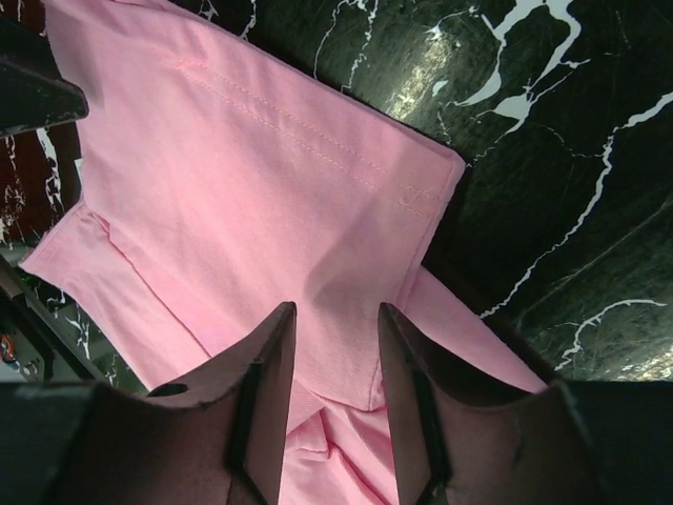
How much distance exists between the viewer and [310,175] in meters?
0.149

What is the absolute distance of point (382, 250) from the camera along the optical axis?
14.4 centimetres

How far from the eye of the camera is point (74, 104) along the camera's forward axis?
6.82 inches

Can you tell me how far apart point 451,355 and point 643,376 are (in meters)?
0.079

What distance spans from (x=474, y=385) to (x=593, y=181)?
78 mm

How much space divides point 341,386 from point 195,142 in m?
0.116

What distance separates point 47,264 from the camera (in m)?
0.288

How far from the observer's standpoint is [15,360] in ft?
1.480

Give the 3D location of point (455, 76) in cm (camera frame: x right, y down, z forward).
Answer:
(3.6, -5.6, 12.7)

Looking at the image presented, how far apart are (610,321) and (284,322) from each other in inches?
4.00

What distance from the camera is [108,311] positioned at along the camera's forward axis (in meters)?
0.290

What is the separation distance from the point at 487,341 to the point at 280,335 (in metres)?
0.078

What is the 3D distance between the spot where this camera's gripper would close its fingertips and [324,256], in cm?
2.1

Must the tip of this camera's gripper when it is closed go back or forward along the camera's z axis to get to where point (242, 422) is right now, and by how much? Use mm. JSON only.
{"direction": "back", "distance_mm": 79}

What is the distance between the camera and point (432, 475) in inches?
2.57

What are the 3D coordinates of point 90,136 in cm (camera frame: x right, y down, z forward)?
(-12.6, -6.1, 20.6)

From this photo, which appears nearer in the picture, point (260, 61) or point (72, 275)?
point (260, 61)

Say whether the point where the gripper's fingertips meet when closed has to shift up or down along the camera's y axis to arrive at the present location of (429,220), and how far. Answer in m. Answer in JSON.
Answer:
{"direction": "up", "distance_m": 0.031}

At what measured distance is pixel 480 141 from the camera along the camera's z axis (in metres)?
0.130

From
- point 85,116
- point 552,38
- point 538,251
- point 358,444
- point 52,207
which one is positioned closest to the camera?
point 552,38

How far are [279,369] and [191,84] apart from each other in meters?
0.116

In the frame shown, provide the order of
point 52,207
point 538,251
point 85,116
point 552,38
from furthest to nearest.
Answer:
point 52,207 → point 85,116 → point 538,251 → point 552,38

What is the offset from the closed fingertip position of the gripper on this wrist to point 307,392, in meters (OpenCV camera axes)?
(-0.013, 0.041, 0.035)

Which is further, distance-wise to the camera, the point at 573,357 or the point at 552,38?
the point at 573,357

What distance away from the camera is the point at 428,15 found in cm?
12.5

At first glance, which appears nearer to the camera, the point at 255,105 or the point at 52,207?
the point at 255,105

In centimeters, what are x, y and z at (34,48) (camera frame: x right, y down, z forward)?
(-13.4, -9.1, 17.9)
